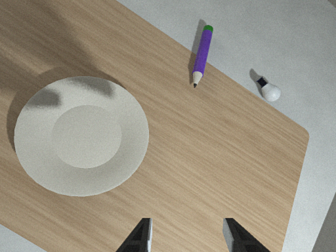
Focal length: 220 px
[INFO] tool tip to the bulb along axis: 23.1 centimetres.
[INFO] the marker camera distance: 33.8 centimetres.
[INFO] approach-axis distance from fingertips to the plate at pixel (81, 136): 13.0 centimetres.
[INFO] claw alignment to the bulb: Right by 14.7 centimetres, up by 6.6 centimetres.
